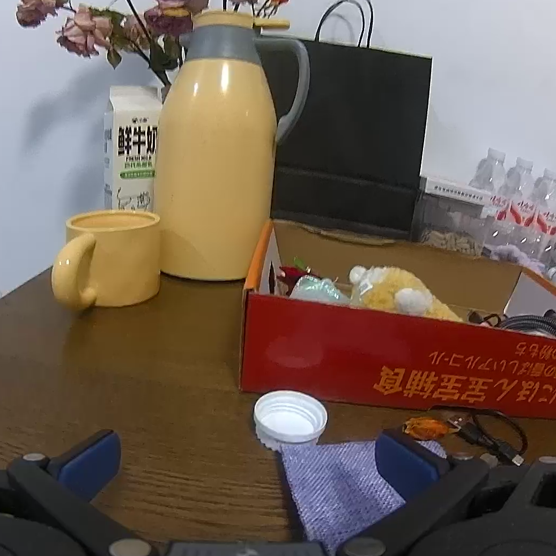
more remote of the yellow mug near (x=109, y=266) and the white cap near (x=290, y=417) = The yellow mug
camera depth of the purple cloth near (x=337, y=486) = 18 cm
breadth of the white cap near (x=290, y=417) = 4 cm
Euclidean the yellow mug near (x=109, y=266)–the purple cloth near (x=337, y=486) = 27 cm
